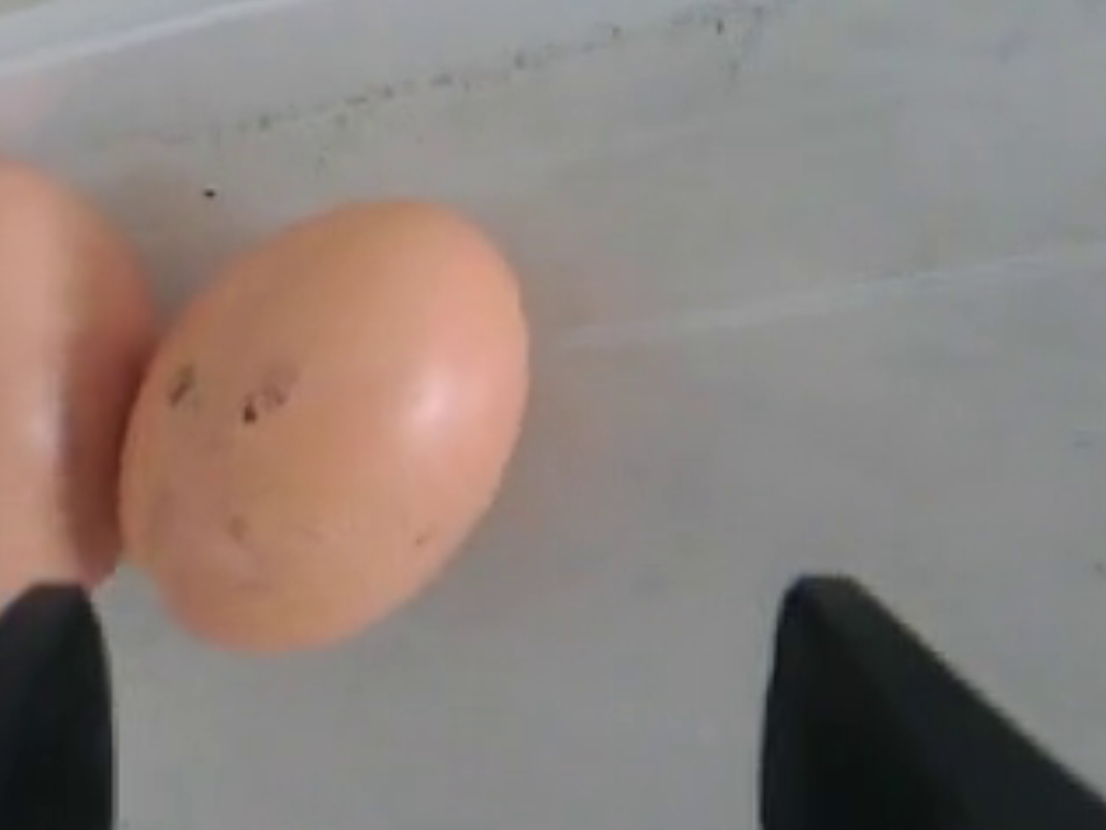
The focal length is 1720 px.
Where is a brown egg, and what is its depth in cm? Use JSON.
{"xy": [323, 422], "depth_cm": 17.9}
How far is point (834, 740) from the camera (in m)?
0.100
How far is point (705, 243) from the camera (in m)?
0.212
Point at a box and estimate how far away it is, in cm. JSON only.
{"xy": [1016, 166], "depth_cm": 20.0}
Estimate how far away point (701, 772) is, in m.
0.210
